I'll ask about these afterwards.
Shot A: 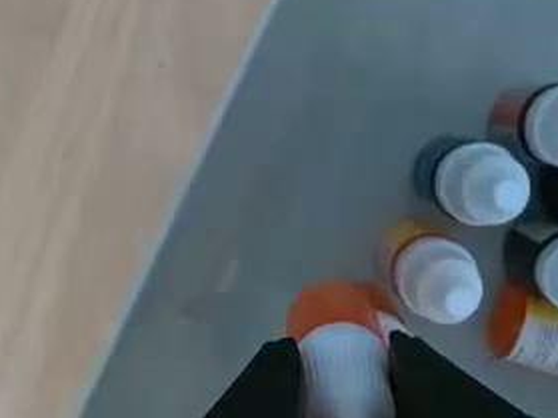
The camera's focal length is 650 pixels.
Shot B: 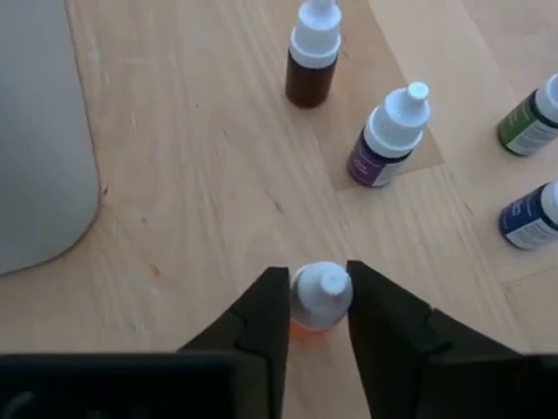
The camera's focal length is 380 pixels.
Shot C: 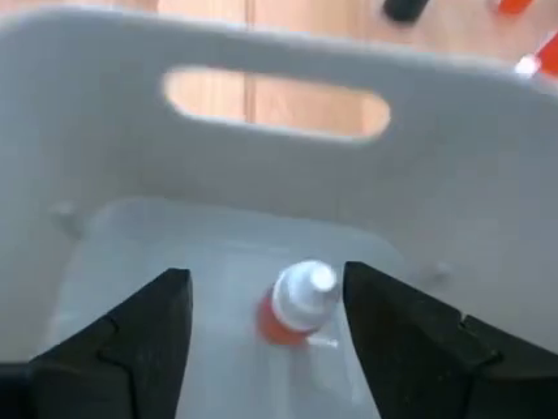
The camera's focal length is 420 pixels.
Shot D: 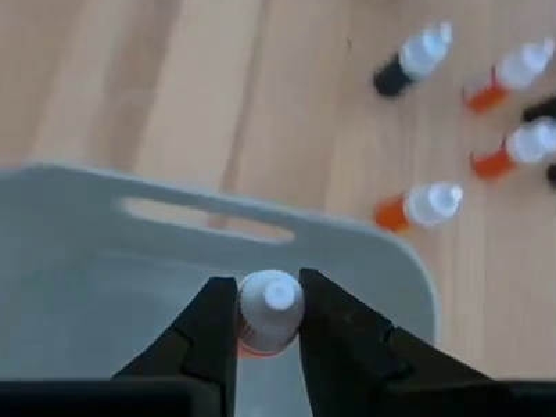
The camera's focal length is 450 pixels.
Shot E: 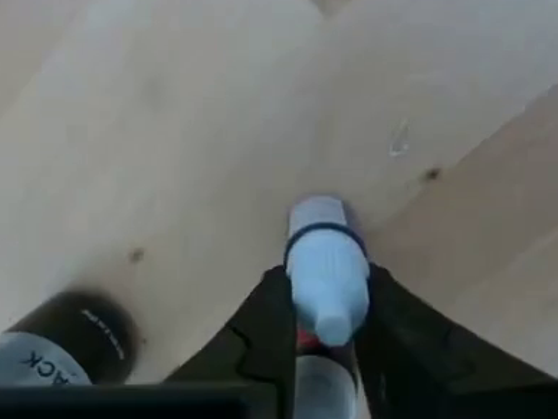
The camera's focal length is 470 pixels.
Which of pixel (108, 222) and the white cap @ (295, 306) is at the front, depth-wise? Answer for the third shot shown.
the white cap @ (295, 306)
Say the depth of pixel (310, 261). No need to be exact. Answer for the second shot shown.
131 mm
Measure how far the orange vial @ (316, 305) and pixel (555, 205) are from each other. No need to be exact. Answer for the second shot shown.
83 mm
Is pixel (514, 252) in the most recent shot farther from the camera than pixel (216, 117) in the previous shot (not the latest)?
no
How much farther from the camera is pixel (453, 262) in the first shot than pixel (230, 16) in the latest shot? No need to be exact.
38 mm
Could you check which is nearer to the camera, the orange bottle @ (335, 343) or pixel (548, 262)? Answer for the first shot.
the orange bottle @ (335, 343)
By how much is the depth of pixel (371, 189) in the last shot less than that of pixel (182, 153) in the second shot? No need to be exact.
31 mm
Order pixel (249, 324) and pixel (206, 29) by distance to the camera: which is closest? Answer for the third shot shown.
pixel (206, 29)
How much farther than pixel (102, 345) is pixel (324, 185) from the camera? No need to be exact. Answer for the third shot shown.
77 mm
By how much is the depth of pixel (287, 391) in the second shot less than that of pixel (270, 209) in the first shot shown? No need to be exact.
60 mm
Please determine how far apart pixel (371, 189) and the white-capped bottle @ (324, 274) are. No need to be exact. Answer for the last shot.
33 mm
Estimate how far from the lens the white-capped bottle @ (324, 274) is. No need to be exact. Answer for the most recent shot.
89 mm
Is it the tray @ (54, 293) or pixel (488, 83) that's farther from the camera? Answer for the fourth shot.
pixel (488, 83)
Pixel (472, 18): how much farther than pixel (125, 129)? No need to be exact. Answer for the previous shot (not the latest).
90 mm
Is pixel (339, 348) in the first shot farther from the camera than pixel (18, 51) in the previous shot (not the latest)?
no
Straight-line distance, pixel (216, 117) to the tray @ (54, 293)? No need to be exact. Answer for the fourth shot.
105 mm
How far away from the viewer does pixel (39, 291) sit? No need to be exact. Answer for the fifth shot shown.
135 mm
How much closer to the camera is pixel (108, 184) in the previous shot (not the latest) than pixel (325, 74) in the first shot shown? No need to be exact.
31 mm
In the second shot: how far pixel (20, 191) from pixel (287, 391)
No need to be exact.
95 mm
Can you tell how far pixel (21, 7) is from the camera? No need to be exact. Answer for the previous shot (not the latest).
191 mm
